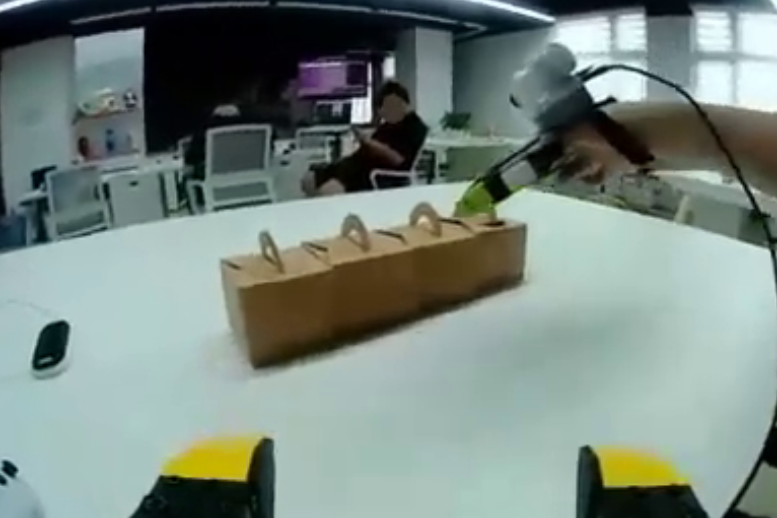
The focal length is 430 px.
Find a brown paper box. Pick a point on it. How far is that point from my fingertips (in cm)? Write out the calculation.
Where the fingertips would meet: pixel (407, 416), depth: about 12.4 cm
Brown paper box: pixel (276, 289), depth: about 37.6 cm
Ahead = object depth - fingertip depth = 37.6 - 12.4 = 25.2 cm
Right of the fingertips: about -12.4 cm
Down from the fingertips: about -1.5 cm
Total distance = sqrt(ahead^2 + right^2 + down^2) = sqrt(25.2^2 + (-12.4)^2 + (-1.5)^2) = 28.1 cm
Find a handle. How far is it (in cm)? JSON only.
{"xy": [264, 238], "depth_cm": 41.0}
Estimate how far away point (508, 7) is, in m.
4.588
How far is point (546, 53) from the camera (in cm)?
36.6
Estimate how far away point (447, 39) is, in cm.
619.5
